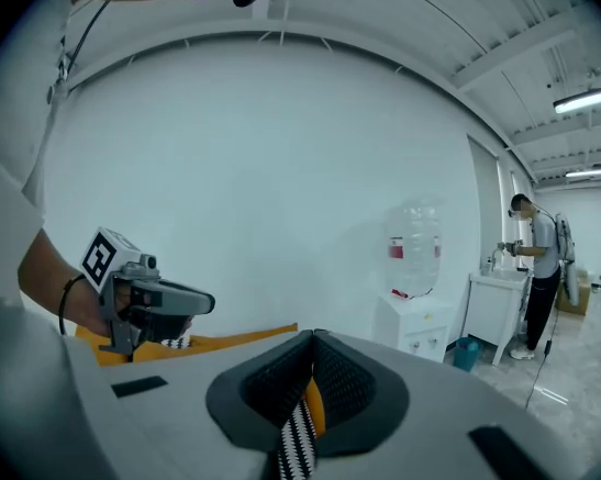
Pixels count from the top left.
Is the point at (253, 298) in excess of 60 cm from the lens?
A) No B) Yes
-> B)
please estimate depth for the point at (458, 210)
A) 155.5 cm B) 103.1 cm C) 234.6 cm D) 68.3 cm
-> B)
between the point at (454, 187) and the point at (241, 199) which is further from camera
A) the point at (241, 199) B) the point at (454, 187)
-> B)
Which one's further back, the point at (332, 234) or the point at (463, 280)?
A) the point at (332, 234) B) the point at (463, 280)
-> B)
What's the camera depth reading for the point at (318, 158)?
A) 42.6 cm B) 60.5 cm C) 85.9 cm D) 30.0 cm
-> C)
